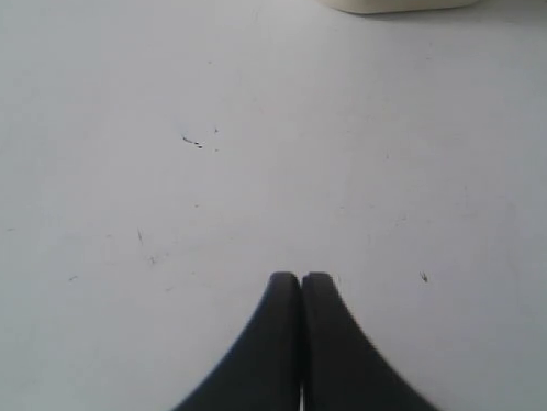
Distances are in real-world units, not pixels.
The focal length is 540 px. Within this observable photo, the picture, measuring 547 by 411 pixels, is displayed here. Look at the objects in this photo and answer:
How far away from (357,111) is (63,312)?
0.645ft

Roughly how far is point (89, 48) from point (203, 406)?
0.337 m

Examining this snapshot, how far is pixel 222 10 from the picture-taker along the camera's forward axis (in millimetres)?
398

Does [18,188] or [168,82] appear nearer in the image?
[18,188]

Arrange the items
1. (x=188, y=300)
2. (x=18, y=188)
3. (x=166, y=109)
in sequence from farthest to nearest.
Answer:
1. (x=166, y=109)
2. (x=18, y=188)
3. (x=188, y=300)

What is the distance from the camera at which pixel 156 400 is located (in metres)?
0.213

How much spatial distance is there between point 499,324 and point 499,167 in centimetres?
10.1

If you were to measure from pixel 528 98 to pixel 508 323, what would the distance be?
173mm

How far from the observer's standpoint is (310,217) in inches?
10.72

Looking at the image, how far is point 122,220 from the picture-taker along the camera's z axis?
26.8 centimetres

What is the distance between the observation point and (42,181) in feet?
0.926

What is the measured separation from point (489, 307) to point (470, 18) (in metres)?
0.254

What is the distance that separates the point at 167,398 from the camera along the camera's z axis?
213 millimetres

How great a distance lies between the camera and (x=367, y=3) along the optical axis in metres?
0.379

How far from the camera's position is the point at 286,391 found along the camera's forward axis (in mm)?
76

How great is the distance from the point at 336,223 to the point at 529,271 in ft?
0.305

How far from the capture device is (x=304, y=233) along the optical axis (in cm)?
26.6

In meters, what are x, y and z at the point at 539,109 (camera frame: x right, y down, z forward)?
(0.169, -0.061, 0.336)

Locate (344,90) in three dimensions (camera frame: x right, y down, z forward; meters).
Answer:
(0.046, -0.074, 0.342)

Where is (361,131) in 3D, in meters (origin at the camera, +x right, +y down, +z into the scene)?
(0.052, -0.044, 0.316)

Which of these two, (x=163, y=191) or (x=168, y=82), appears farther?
(x=168, y=82)

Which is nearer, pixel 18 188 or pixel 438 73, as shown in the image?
pixel 18 188

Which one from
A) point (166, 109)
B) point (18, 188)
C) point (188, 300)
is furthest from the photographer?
point (166, 109)
